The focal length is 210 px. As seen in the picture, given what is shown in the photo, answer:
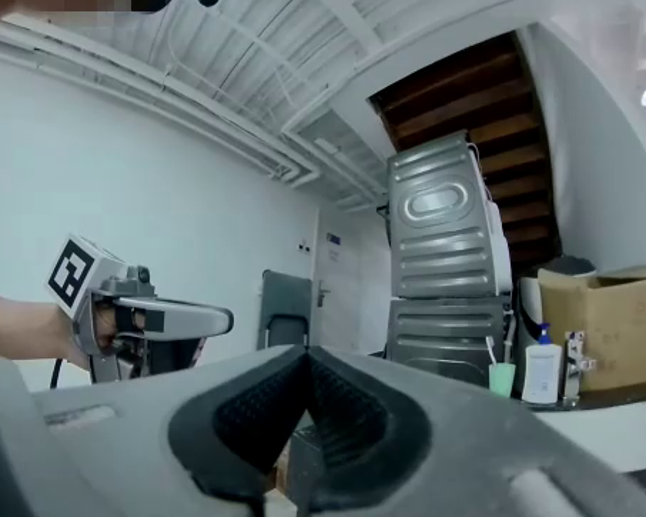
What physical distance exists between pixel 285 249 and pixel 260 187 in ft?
2.499

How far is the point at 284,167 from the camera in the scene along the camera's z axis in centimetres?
231.8

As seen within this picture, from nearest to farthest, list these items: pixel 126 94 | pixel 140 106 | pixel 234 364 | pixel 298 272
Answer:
pixel 234 364 → pixel 126 94 → pixel 140 106 → pixel 298 272

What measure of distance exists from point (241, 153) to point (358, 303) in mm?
2724

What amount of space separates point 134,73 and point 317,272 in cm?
286.9

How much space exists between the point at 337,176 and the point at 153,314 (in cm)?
272.9

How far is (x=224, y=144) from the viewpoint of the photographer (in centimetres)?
183.2

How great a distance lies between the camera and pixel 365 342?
3413 mm

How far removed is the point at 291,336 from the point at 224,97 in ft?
8.062

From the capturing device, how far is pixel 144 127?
1.356m

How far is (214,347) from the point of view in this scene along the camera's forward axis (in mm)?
1711

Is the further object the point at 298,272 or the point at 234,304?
the point at 298,272

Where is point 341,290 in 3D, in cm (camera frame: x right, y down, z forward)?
(27.2, 47.2, 315.6)

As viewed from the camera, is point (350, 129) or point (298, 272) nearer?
point (350, 129)

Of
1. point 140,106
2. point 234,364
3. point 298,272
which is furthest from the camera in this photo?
point 298,272

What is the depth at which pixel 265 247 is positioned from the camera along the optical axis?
2.248m

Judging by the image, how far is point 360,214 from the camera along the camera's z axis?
3.675m

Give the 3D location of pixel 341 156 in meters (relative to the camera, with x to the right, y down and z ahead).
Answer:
(0.201, -1.044, 2.060)

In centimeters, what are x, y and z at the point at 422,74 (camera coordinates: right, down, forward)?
(85.3, -147.4, 132.4)

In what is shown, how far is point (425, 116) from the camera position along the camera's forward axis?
1.533 metres

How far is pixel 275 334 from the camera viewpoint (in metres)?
1.961

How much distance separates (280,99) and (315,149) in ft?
1.987
